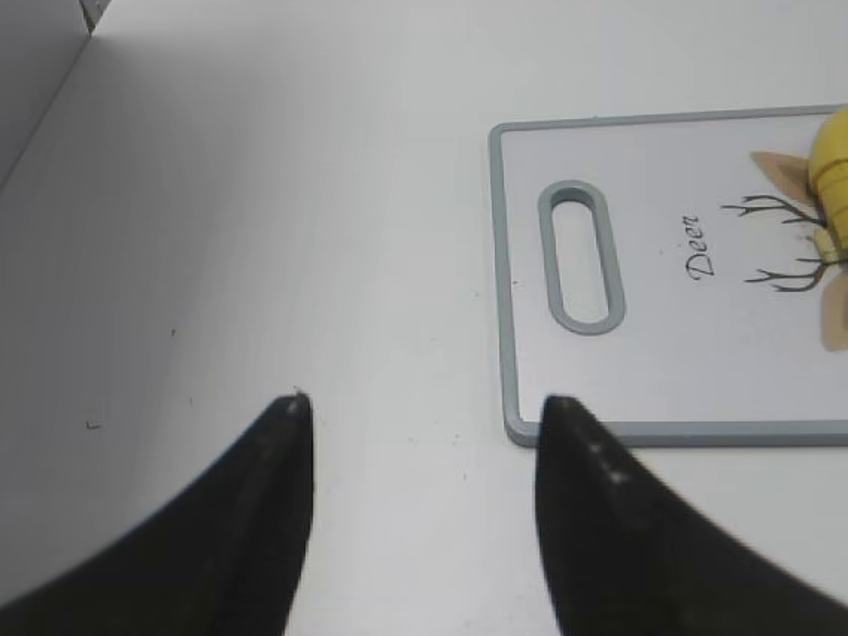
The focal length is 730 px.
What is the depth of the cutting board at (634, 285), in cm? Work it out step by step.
Real size ≈ 17.6 cm
Opposite edges: (498, 292), (836, 275)
Apparent size = √((836 - 498)² + (292 - 275)²) = 338 px
Depth = focal length × real size / apparent size = 730 × 17.6 / 338 = 38.0 cm
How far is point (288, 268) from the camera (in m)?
0.430
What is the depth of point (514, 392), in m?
0.361
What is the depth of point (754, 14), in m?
0.550
